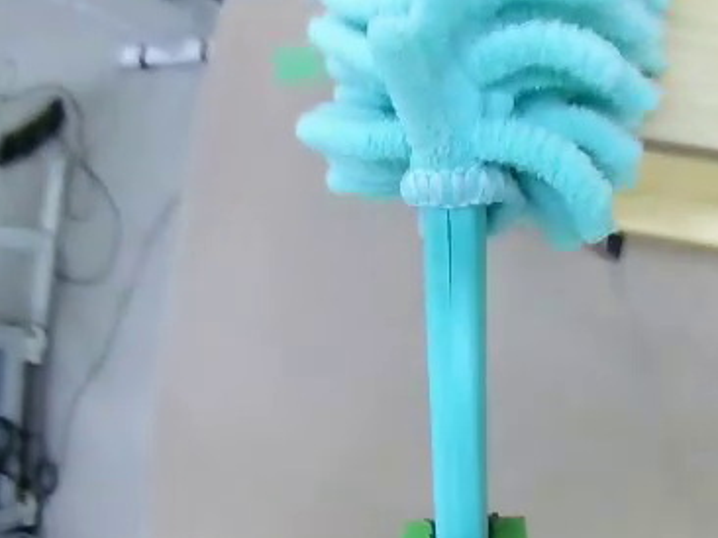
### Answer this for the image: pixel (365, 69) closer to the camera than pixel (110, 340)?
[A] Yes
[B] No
[A] Yes

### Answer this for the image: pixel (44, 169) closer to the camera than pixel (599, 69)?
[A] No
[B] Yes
[A] No

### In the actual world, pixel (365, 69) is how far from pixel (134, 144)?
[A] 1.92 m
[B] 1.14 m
[A] 1.92 m

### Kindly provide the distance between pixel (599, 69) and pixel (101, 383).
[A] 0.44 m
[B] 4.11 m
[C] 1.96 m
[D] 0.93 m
[C] 1.96 m

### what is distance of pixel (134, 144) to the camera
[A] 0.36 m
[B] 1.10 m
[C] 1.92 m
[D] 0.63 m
[C] 1.92 m

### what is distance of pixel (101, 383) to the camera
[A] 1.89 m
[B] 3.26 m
[A] 1.89 m

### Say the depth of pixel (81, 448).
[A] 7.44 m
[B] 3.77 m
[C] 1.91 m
[C] 1.91 m

